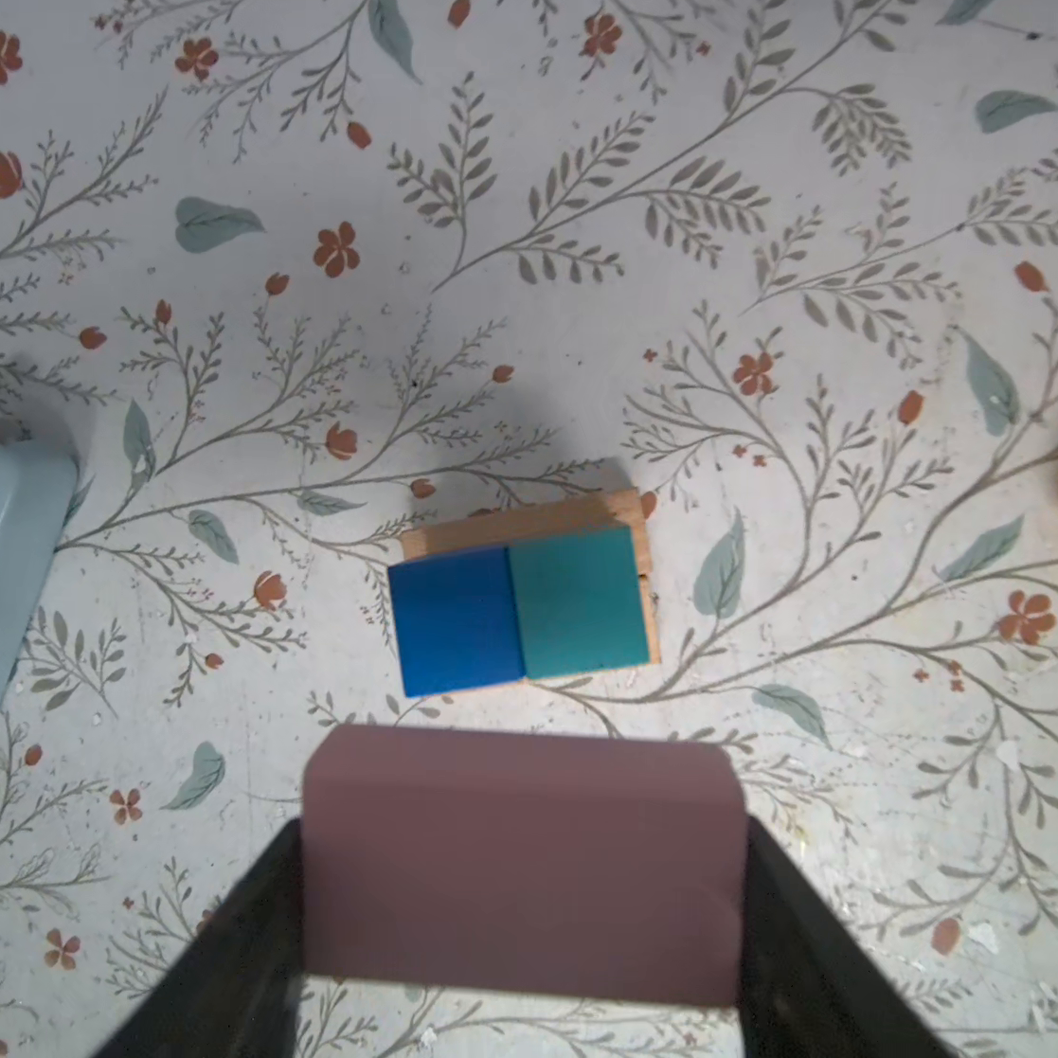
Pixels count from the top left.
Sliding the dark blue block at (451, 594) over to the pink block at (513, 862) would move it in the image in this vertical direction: down.
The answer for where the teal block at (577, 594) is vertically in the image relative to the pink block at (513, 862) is up.
